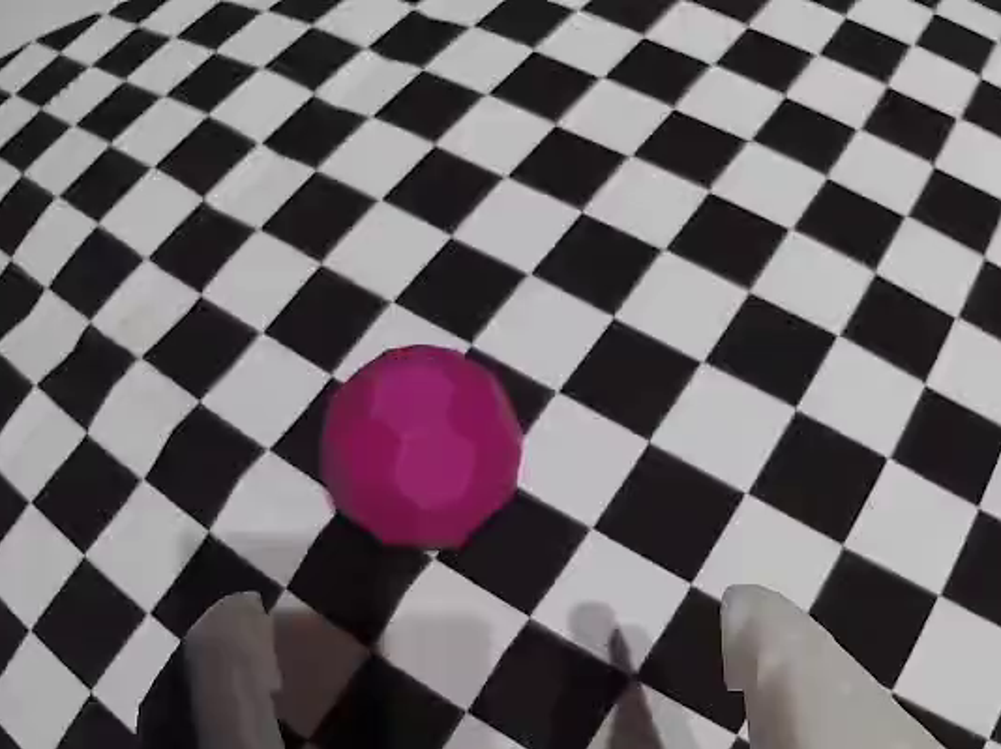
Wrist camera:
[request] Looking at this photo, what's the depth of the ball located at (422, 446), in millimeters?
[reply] 155
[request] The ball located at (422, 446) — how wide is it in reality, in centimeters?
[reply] 3.3
